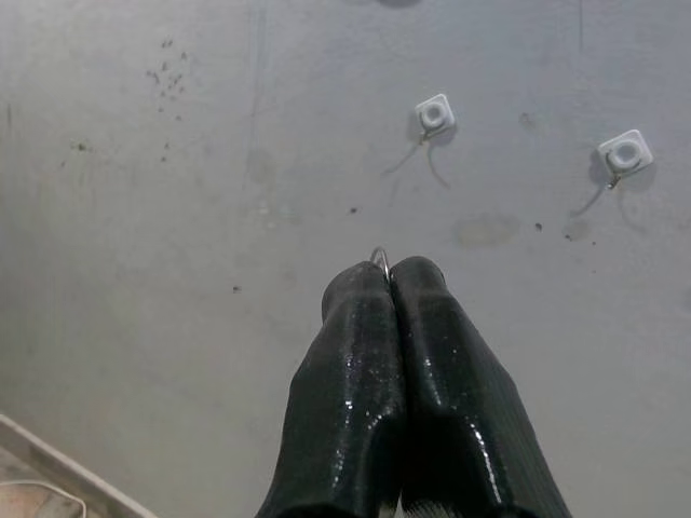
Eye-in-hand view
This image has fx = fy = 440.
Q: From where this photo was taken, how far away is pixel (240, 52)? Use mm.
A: Close to 630mm.
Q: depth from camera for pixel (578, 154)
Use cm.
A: 46.4cm, roughly.
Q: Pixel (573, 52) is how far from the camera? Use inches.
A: Close to 17.7in.
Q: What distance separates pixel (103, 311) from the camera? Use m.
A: Looks like 0.867m.
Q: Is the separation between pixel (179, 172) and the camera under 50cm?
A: no
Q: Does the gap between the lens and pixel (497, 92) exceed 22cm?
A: yes
